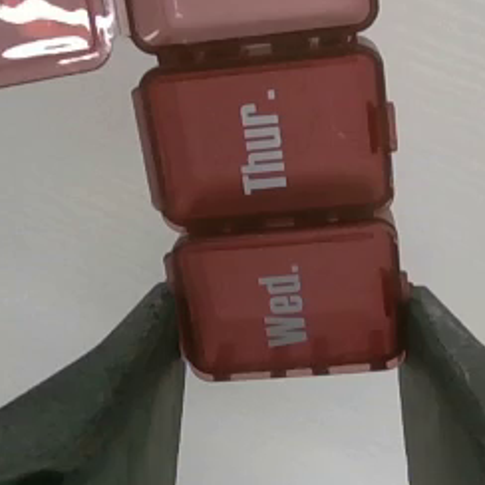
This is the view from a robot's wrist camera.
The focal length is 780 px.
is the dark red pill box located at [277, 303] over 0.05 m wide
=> no
